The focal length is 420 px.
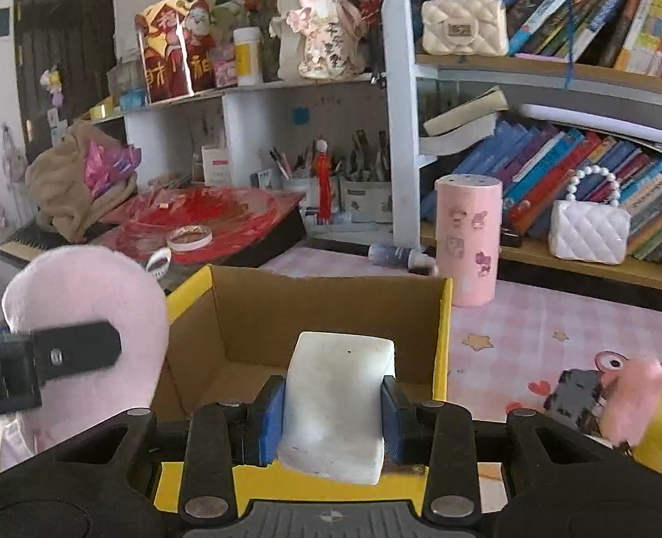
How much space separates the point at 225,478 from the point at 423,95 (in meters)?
0.739

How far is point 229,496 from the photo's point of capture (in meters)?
0.058

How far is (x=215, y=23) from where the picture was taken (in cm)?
84.5

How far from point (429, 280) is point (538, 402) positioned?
165 millimetres

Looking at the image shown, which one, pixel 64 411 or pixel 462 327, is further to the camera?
pixel 462 327

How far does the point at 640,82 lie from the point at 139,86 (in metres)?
1.148

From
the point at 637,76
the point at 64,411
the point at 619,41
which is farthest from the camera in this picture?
the point at 619,41

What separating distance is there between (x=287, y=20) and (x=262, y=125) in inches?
15.91

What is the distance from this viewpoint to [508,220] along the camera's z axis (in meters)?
0.641

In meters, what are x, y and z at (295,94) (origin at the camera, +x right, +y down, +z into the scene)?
(-0.089, -0.443, 0.996)

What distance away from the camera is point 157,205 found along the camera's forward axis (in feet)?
2.782

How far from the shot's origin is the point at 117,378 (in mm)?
153

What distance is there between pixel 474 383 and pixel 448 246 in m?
0.190

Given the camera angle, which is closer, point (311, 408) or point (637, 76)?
point (311, 408)

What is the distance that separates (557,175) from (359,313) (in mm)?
415

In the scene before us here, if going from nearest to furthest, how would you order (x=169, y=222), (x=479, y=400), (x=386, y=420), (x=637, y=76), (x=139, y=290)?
(x=386, y=420) → (x=139, y=290) → (x=479, y=400) → (x=637, y=76) → (x=169, y=222)

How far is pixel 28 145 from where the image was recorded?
1903 millimetres

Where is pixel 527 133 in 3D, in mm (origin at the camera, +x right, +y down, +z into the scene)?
(311, -217, 587)

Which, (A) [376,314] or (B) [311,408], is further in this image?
(A) [376,314]

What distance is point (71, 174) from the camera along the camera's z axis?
0.975 m

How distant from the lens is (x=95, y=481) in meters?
0.056

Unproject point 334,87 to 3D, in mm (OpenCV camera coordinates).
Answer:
(8, -438, 943)

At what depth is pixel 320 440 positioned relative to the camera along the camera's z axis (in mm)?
123
